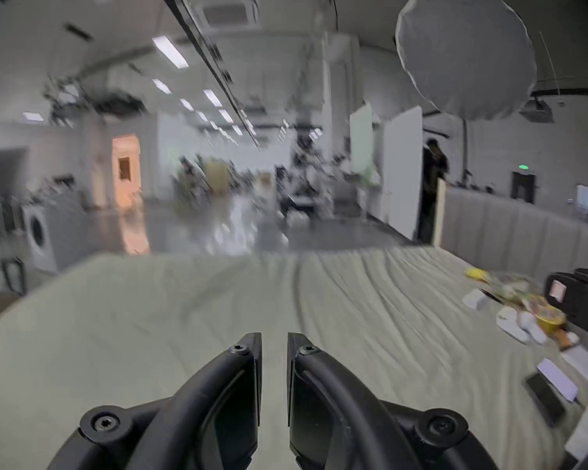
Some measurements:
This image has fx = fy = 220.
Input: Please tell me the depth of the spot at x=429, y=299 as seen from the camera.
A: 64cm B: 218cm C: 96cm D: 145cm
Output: A
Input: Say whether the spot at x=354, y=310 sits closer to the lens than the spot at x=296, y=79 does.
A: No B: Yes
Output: B
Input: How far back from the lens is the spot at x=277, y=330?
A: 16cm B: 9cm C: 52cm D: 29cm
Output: C
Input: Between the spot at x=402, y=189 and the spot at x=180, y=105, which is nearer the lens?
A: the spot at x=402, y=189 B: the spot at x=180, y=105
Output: A
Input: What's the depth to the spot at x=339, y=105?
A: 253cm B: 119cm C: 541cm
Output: C
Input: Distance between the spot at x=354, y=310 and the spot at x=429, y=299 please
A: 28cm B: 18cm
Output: A
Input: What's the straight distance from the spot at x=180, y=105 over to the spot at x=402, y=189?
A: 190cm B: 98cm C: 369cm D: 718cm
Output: D
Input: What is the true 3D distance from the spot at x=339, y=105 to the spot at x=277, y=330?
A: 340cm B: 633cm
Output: B
